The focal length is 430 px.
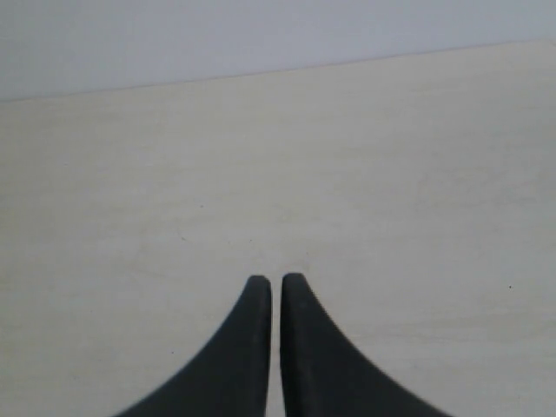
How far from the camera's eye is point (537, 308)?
0.950ft

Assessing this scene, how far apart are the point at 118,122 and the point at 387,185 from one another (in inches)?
14.56

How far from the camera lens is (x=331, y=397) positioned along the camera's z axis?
6.4 centimetres

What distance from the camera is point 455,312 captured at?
0.29 metres

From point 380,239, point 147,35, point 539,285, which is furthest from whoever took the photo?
point 147,35

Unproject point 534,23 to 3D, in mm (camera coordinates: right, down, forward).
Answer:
(356, -232, 597)

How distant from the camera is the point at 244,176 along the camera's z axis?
0.45 m

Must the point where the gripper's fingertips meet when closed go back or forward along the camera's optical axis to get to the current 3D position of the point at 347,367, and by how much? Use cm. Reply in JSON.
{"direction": "back", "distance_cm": 4.6}

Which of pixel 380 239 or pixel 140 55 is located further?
pixel 140 55

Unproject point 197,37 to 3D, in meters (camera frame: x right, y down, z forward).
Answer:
(-0.113, -0.219, 0.615)

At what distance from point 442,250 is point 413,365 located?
0.337 ft

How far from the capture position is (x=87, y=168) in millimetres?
498

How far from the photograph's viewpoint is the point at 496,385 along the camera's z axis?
0.834ft

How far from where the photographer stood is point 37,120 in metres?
0.61

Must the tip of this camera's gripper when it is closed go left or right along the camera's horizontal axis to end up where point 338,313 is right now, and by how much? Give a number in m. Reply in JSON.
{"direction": "right", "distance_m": 0.044}

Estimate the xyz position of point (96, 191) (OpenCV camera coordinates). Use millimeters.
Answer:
(-191, 1, 458)

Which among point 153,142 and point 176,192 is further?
point 153,142

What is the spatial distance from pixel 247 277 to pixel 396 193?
0.526 ft

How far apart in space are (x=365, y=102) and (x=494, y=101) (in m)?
0.15

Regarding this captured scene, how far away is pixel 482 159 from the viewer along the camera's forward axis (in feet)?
1.38

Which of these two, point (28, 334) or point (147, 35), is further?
point (147, 35)

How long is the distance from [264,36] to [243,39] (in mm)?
30

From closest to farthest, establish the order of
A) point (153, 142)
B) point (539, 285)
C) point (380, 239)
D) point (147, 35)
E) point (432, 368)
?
point (432, 368) → point (539, 285) → point (380, 239) → point (153, 142) → point (147, 35)

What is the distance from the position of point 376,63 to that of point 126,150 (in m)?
0.37

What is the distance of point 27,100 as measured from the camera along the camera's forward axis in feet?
2.22

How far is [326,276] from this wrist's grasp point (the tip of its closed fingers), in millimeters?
217

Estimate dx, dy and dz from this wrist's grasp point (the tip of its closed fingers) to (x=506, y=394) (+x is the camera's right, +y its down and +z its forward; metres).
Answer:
(0.133, 0.086, 0.129)
